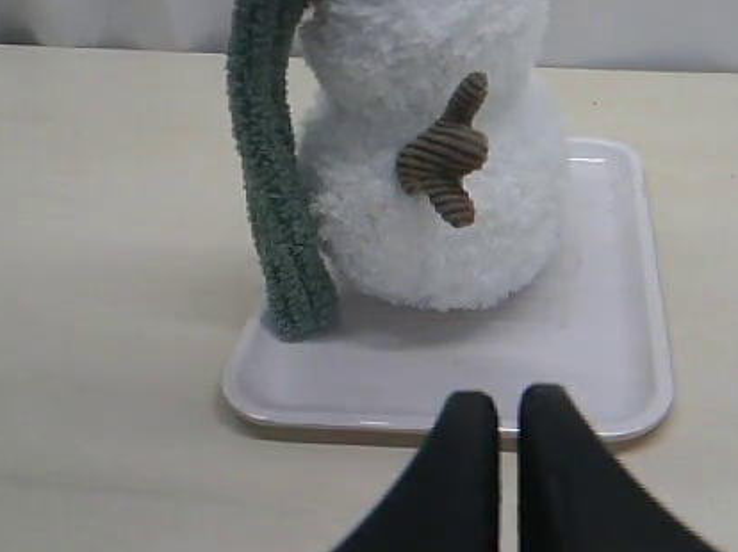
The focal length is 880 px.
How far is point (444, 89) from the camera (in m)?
0.351
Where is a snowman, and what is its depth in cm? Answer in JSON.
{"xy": [432, 150], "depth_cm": 33.5}
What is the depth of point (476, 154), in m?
0.324
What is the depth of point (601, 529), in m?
0.079
